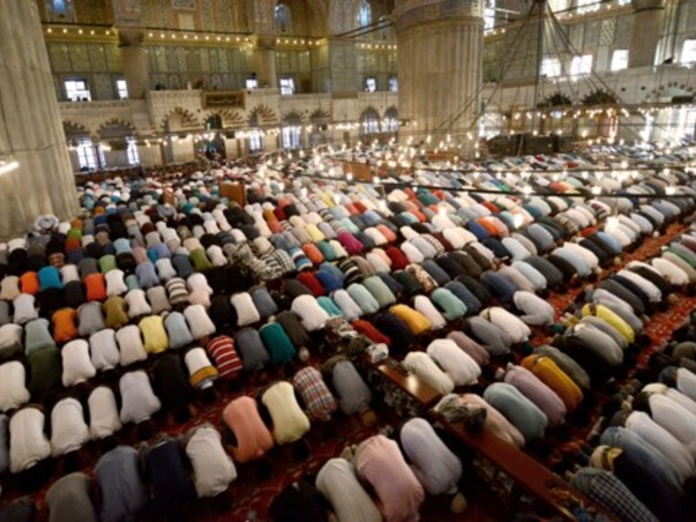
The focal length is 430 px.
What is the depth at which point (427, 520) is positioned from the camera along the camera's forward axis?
161 inches

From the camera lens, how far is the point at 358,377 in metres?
4.99

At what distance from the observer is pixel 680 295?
7.96 m

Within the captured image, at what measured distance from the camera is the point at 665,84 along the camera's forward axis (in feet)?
69.0

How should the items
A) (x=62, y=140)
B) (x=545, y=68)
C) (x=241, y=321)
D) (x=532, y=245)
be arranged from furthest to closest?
(x=545, y=68) > (x=62, y=140) > (x=532, y=245) > (x=241, y=321)

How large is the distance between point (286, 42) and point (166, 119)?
31.9 feet

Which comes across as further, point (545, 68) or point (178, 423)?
point (545, 68)

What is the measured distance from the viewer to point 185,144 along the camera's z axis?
75.9ft

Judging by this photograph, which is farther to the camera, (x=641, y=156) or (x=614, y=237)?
(x=641, y=156)

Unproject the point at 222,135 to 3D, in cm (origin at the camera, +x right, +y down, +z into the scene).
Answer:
(-686, -679, 2291)

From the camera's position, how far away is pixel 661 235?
11.0m

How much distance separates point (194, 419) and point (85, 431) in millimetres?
1203

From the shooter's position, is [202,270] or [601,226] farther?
[601,226]

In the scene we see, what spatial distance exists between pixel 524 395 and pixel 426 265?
3670 millimetres

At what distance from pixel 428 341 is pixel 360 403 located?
204 centimetres

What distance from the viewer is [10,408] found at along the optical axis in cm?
466

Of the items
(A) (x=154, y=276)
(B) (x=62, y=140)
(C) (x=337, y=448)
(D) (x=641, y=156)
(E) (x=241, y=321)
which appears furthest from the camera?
(D) (x=641, y=156)

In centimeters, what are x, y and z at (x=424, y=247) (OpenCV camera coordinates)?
(154, -27, 921)

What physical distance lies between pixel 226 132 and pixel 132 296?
14.1 m

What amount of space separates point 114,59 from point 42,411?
76.8ft

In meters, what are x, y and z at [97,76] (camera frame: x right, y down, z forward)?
(-13.34, -9.80, 21.80)

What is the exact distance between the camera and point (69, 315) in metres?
6.39

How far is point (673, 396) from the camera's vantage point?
4.73 meters
